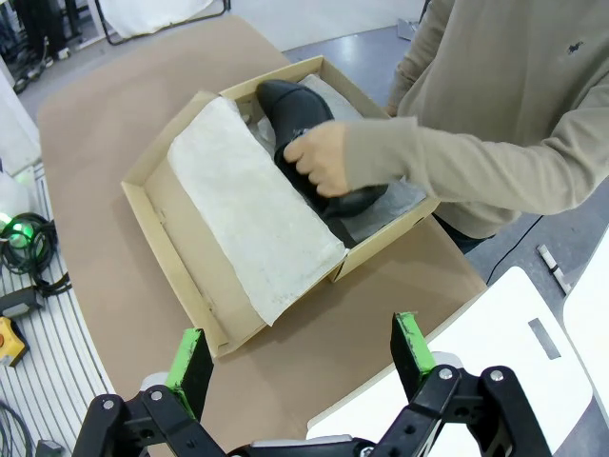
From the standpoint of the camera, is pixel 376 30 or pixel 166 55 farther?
pixel 376 30

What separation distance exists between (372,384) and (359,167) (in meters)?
0.242

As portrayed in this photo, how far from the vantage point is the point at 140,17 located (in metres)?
1.950

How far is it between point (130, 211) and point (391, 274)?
0.449m

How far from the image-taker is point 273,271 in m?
0.439

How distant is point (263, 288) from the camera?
1.435 feet

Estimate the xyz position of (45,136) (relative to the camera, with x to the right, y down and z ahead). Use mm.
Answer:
(-591, -224, 603)

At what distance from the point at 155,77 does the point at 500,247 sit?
5.355 ft

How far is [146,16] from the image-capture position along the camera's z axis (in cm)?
197.9

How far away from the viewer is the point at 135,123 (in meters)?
0.628

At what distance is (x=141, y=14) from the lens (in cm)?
194.0

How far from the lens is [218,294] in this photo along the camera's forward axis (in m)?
0.491

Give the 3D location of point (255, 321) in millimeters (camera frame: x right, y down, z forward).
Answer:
(-68, 117, 459)

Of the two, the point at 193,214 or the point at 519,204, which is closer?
the point at 519,204

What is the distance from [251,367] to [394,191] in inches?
13.19

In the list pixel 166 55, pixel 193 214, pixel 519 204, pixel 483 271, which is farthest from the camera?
pixel 483 271

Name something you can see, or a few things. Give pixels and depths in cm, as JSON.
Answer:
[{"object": "box", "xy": [181, 257], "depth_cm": 51.9}]

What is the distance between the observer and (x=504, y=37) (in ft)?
1.218
